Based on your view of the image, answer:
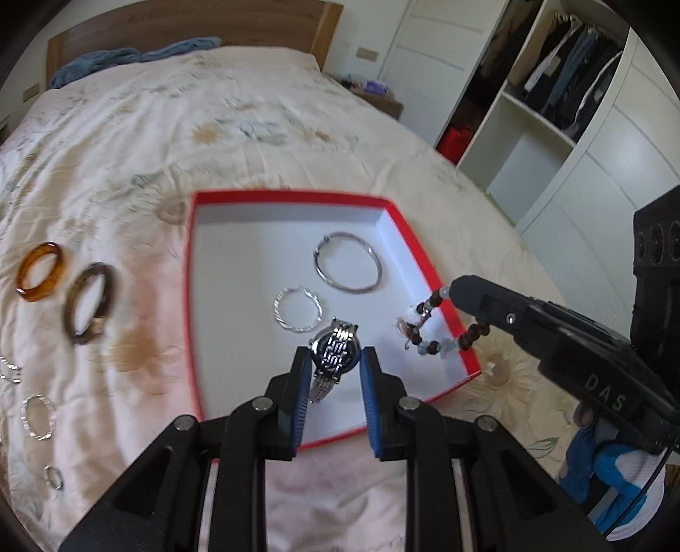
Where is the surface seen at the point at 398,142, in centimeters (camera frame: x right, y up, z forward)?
(13.2, 30.9, 49.0)

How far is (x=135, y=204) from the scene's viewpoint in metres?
0.21

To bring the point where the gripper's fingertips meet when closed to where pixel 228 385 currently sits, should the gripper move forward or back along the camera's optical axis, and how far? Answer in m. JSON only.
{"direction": "forward", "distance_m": 0.026}

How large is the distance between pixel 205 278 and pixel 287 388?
14.4 cm

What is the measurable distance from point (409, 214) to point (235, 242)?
214 millimetres

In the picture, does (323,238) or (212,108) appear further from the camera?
(212,108)

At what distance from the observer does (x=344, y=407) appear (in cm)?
17.2

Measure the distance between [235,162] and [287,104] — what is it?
1.147 ft

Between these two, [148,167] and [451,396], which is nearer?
[451,396]

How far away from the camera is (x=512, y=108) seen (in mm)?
964

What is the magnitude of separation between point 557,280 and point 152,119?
1504mm

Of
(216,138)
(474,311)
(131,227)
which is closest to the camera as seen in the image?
(474,311)

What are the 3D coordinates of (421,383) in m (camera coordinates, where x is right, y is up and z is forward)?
(0.071, -0.082, 0.200)

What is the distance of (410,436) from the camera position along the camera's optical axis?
6.7 cm

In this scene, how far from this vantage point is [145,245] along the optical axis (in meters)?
0.19

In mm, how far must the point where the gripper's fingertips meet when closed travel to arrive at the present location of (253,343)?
78

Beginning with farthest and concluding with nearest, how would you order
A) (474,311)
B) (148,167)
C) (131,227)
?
1. (148,167)
2. (131,227)
3. (474,311)

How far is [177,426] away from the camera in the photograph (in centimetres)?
6.0

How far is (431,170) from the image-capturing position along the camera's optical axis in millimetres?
427

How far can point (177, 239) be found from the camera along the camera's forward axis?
0.690 feet

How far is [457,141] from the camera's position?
1.25 meters

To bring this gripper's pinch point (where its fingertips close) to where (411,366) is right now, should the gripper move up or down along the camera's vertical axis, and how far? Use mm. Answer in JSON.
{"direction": "down", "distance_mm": 33}

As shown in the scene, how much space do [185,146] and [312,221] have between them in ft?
0.81

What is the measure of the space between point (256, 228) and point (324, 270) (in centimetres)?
7.7

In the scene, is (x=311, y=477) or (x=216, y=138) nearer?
(x=311, y=477)

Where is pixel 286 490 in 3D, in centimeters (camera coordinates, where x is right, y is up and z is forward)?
(-3.2, -13.0, 12.6)

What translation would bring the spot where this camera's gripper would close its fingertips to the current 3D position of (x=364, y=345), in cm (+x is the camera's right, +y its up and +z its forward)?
(2.3, -1.4, 7.7)
